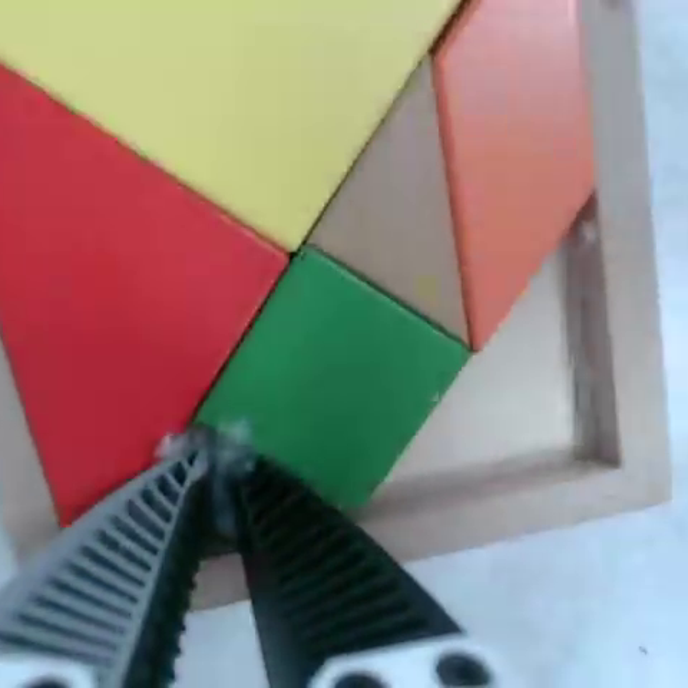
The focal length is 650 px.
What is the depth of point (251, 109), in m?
0.097
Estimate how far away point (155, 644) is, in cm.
8.7
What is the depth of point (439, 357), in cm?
10.8
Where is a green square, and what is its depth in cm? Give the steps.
Position in the image: (341, 373)
Opposite edges: (284, 462), (388, 296)
Size in pixels = sqrt((388 - 284)^2 + (462 - 296)^2) = 196 px
Physical size: about 3.3 cm
Distance from the camera = focal length * physical size / size in pixels = 650 * 3.3 / 196 = 10.9 cm
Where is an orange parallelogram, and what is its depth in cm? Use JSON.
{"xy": [513, 144], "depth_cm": 10.1}
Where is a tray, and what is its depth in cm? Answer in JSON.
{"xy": [621, 360], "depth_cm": 11.4}
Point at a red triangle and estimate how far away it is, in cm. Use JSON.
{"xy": [85, 301], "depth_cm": 10.2}
